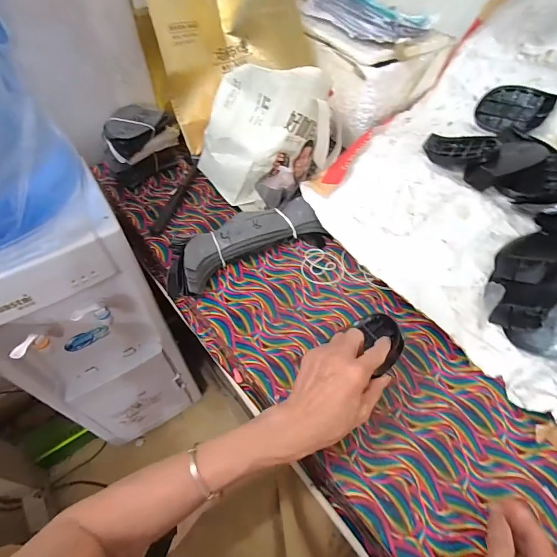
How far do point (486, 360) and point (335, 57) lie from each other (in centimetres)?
63.6

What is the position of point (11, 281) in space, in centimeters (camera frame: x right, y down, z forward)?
(-36.7, 0.4, 48.1)

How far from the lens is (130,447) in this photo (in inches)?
42.26

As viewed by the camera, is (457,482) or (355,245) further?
(355,245)

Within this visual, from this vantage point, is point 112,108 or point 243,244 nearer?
point 243,244

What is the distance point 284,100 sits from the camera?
22.58 inches

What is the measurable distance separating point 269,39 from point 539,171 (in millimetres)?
585

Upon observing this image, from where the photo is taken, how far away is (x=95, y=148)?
0.82 meters

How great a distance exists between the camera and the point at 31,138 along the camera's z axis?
1.362 feet

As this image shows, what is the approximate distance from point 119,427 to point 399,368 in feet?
2.65

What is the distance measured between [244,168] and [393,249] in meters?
0.30

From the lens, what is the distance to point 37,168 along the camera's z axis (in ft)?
1.41

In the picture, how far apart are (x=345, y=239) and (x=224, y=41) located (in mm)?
518

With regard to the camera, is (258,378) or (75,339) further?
(75,339)

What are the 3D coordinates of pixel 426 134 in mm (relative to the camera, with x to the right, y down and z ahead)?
(296, -290, 703)

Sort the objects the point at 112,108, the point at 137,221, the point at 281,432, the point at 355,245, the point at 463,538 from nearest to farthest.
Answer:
the point at 281,432 → the point at 463,538 → the point at 355,245 → the point at 137,221 → the point at 112,108

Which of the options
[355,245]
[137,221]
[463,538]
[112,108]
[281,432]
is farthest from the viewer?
[112,108]

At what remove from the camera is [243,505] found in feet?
1.51

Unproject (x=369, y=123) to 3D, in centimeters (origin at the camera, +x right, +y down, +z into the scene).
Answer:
(20.0, -33.8, 76.5)

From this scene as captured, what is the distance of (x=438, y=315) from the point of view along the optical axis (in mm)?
533

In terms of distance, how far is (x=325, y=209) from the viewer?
623 millimetres

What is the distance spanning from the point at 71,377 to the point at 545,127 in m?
1.09

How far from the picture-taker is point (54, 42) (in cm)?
66.0
